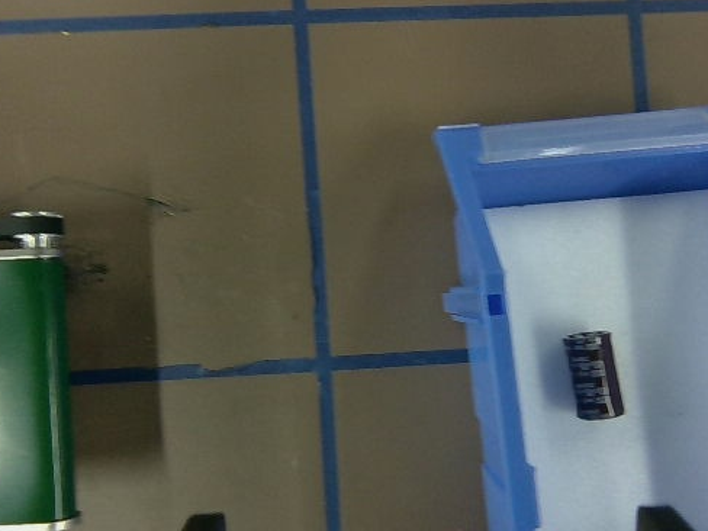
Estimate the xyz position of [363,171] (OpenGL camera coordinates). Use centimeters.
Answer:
(0.7, 6.5, -46.6)

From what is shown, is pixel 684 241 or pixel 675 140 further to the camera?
pixel 684 241

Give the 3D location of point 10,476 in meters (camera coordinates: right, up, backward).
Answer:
(-0.195, -0.120, -0.388)

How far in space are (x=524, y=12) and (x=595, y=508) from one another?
349mm

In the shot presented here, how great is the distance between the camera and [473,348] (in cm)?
44.8

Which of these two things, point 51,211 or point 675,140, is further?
point 51,211

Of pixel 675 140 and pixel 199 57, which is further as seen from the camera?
pixel 199 57

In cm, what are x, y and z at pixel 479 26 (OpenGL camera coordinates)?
(8.9, 16.8, -47.1)

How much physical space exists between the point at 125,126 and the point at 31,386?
183 mm

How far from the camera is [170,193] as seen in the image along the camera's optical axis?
1.524 feet

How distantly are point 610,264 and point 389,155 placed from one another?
0.171m

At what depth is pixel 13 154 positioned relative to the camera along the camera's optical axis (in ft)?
1.525

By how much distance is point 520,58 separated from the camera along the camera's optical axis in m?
0.470

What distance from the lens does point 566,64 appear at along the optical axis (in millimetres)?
470

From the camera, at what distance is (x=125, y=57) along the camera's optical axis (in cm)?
46.9

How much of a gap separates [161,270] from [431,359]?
0.194 metres

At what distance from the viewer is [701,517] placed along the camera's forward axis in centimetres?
45.1

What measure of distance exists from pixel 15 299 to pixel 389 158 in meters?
0.250

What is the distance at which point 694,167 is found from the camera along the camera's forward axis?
0.436m

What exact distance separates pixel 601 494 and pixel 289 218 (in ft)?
0.938

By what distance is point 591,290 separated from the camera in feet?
1.504
